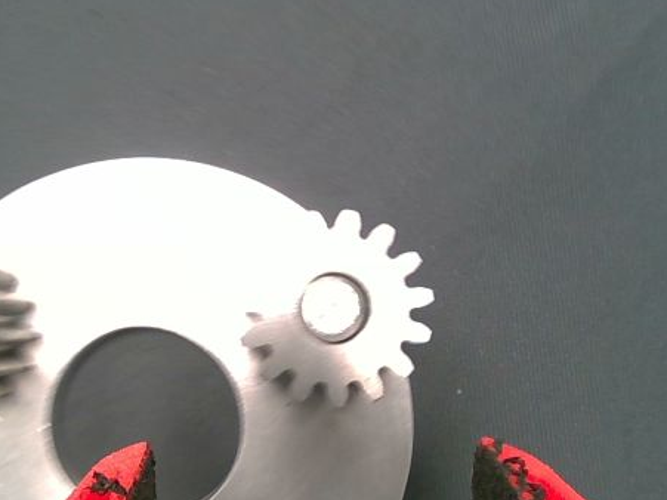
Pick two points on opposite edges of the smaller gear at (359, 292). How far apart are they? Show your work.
Actual span ≈ 4.7 cm
Endpoints: (300, 399), (394, 232)
Apparent span = √((394 − 300)² + (399 − 232)²) = 192 px
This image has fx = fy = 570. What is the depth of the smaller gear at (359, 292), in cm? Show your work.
Depth = focal length × actual span / apparent span = 570 × 4.7 / 192 = 14.0 cm
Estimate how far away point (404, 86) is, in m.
0.157
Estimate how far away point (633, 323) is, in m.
0.156
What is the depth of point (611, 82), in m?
0.158
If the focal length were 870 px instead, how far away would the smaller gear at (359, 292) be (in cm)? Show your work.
Depth = focal length × actual span / apparent span = 870 × 4.7 / 192 = 21.3 cm
